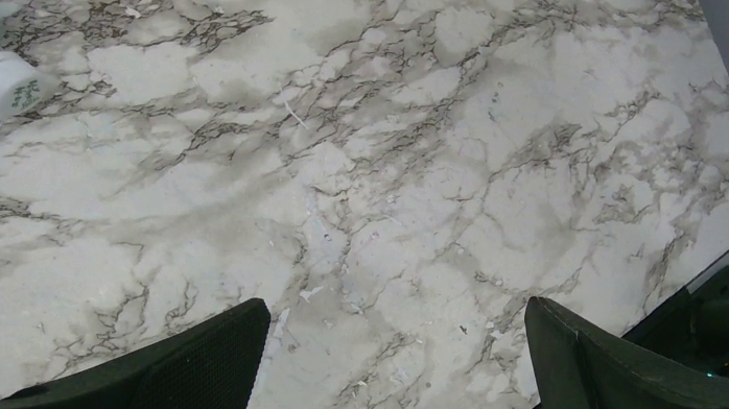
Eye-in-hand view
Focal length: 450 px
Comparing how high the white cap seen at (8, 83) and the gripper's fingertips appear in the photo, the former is higher.
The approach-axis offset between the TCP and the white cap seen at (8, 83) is 13 cm.
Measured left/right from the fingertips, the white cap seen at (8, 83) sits 20 cm to the left.
